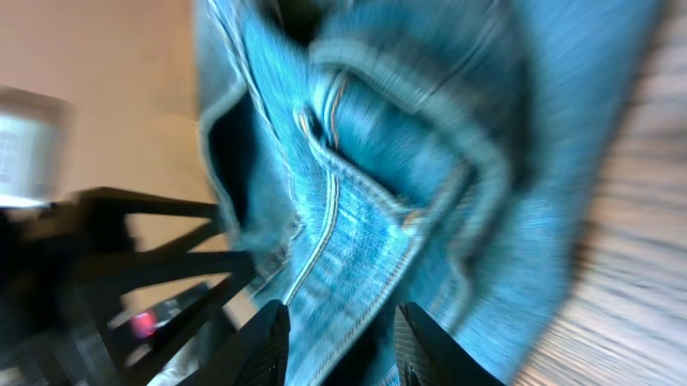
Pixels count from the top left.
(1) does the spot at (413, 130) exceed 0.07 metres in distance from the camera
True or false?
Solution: true
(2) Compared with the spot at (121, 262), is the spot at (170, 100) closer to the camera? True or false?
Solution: false
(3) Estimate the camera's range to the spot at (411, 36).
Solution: about 0.140 metres
